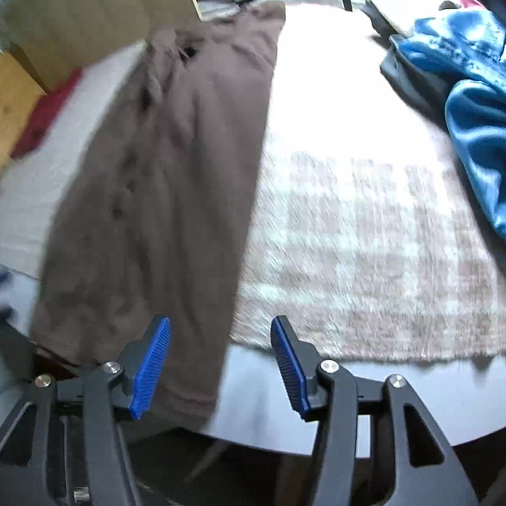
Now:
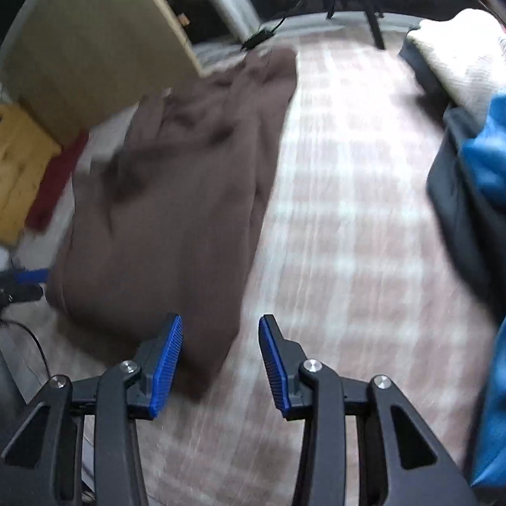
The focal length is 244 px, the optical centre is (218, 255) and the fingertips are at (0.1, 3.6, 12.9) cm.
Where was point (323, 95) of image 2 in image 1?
[305, 30]
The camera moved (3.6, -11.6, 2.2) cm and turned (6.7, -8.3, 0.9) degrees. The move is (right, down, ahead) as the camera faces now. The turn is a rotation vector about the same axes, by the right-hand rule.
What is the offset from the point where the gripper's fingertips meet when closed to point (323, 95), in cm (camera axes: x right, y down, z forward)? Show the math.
In image 1: (305, 30)
Lens distortion: too large to triangulate
Depth ≈ 21.0 cm
Right of the camera ≈ 11.8 cm
Down from the camera ≈ -17.9 cm
Offset = (right, down, depth) − fingertips = (11.8, -17.9, 21.0) − (0.1, 3.6, 12.9) = (11.7, -21.5, 8.1) cm
Between the fingers? no
